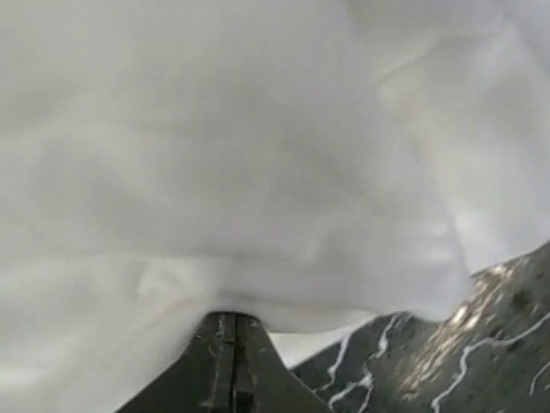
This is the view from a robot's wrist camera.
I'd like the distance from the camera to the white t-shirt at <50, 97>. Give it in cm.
~13.0 centimeters
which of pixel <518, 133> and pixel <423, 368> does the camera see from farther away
pixel <423, 368>
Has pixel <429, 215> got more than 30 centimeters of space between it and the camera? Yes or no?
no
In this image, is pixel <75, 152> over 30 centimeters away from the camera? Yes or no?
no
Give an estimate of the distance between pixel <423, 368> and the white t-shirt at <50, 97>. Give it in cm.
~12.4 centimeters
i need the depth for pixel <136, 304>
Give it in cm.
~14.8 centimeters
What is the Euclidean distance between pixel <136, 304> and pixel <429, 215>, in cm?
~7.2 centimeters
